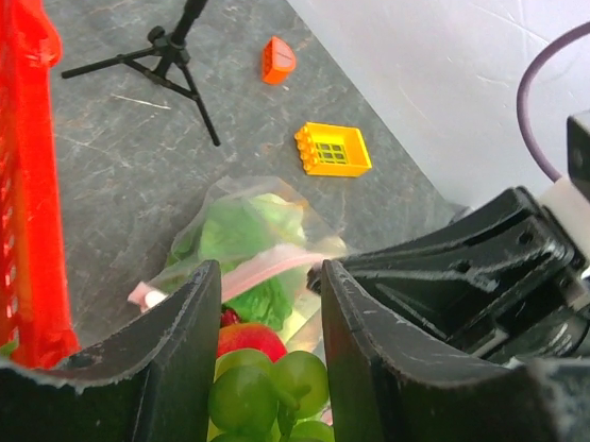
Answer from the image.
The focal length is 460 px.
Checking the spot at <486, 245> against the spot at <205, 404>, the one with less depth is the spot at <205, 404>.
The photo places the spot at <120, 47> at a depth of 54.3 cm.
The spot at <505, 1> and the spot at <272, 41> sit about 32.4 cm from each other.
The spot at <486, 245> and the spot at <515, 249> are 1.4 cm apart.
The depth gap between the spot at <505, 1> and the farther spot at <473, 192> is 15.7 cm.
